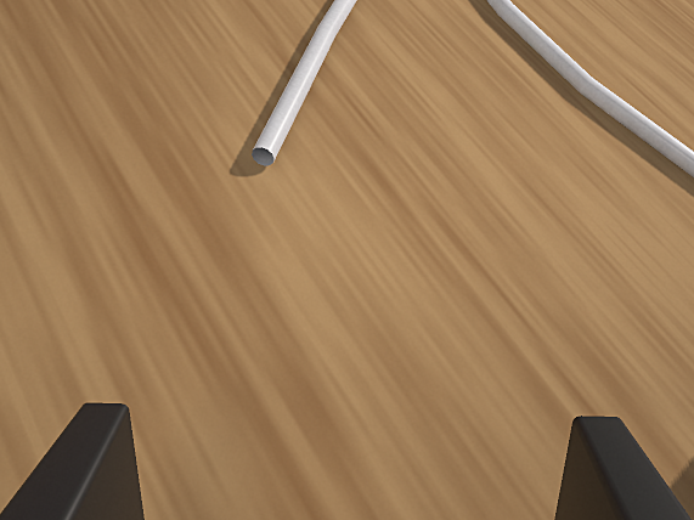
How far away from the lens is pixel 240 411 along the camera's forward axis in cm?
11.1

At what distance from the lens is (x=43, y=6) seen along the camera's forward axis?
0.519ft

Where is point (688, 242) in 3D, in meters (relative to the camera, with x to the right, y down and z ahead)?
(0.079, -0.004, 0.161)

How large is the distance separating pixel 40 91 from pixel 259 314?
0.07 m

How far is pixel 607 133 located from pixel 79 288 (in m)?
0.13

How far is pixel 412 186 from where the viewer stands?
0.496 ft

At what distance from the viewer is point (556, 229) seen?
0.15 meters

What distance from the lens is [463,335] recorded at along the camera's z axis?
0.428 feet

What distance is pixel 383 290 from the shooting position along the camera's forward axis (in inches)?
5.21

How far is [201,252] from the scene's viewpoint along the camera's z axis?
12.8 cm

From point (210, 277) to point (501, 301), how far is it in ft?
0.19

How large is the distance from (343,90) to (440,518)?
0.10 metres

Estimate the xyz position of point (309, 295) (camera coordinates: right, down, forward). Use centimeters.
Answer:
(-0.7, 0.7, 12.8)

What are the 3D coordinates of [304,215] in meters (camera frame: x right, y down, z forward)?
(-0.009, -0.009, 0.139)

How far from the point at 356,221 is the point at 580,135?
7.1 cm

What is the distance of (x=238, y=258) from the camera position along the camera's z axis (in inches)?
5.08

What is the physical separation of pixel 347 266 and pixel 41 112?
69mm

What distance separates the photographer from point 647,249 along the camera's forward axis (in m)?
0.16
